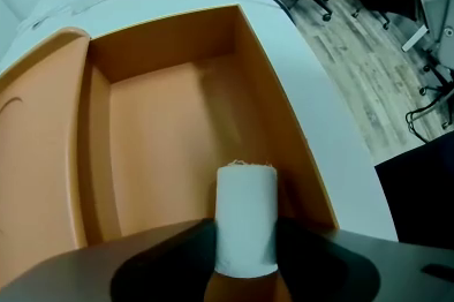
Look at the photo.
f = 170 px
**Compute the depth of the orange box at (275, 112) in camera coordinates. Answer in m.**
0.115 m, roughly.

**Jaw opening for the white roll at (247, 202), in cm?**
roughly 3.6 cm

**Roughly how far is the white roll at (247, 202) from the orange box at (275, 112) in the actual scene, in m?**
Approximately 0.060 m.

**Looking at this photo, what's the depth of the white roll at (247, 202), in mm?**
About 93 mm.

